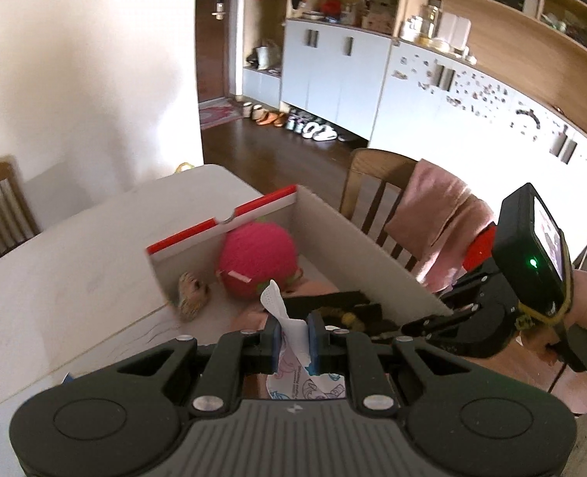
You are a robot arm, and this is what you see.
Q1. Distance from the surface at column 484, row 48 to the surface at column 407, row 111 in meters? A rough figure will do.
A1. ~0.8 m

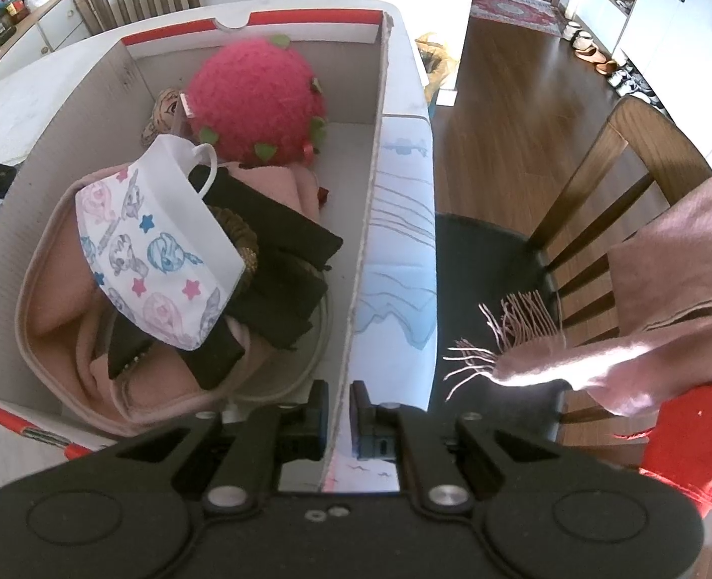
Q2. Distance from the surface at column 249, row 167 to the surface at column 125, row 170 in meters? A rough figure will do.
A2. ~0.1 m

